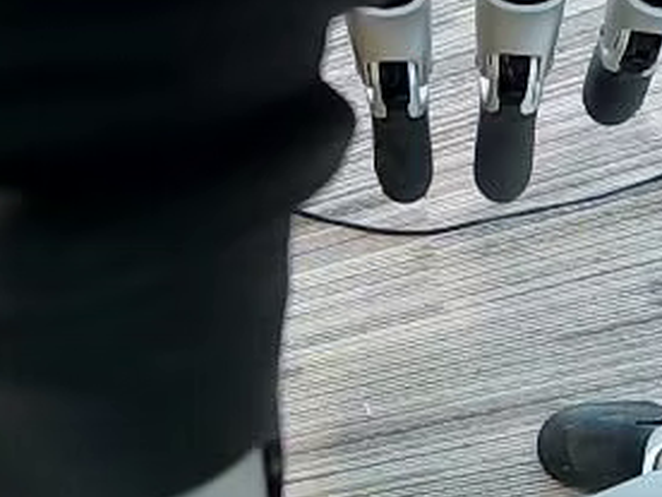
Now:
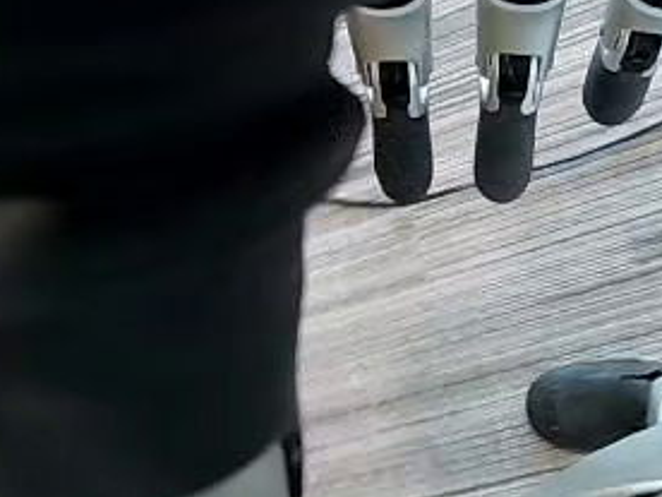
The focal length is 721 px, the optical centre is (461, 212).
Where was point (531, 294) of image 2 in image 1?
[547, 330]
